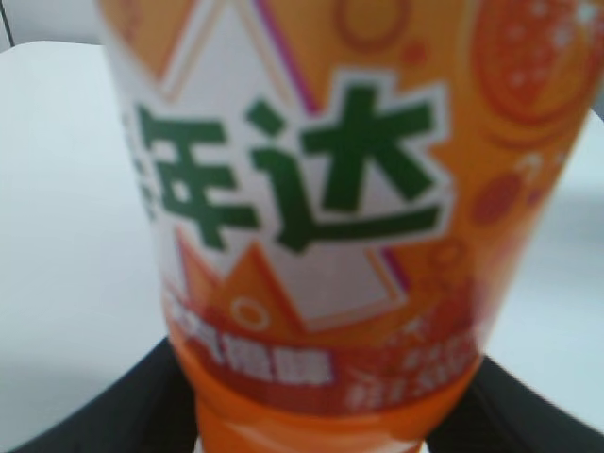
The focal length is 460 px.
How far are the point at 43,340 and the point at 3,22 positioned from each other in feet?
1.394

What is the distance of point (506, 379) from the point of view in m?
0.086

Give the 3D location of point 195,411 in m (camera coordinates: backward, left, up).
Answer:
(-0.104, 0.024, -0.044)

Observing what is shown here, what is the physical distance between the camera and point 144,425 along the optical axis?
0.249ft

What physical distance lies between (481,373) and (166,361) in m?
0.061

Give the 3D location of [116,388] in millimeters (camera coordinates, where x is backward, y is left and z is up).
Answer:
(-84, 34, -31)

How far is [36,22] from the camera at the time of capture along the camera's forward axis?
0.495 m

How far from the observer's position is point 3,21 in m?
0.493

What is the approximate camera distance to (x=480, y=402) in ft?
0.262

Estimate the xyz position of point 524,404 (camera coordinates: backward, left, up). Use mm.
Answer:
(-77, -36, -32)

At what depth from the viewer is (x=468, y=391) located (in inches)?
3.33

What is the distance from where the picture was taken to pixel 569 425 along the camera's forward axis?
0.235 ft

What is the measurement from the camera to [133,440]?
0.233 feet

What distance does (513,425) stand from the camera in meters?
0.071
